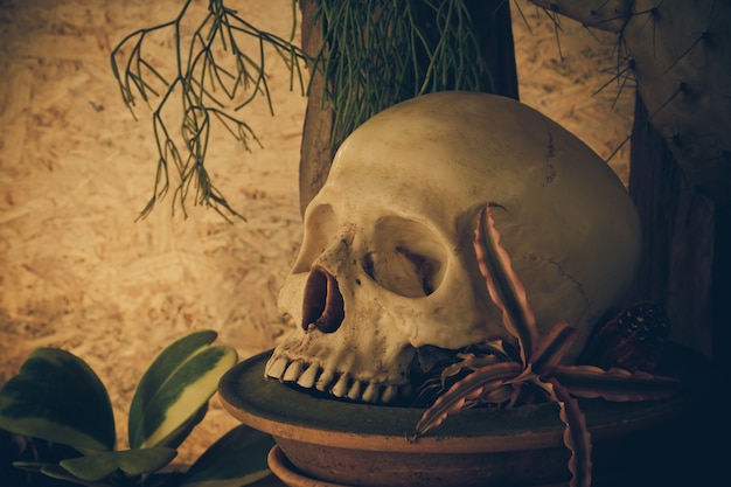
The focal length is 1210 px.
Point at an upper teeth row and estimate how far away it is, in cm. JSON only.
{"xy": [329, 381], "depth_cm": 58.9}
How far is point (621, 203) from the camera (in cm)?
62.6
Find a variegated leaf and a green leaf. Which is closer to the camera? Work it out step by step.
Variegated leaf: at (466, 392), depth ≈ 53.2 cm
Green leaf: at (176, 388), depth ≈ 73.3 cm
Compare the depths: 53.2 < 73.3
Closer to the camera: variegated leaf
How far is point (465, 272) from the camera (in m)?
0.601
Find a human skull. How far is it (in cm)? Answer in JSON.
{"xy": [426, 236], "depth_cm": 62.7}
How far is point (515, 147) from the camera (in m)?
0.603
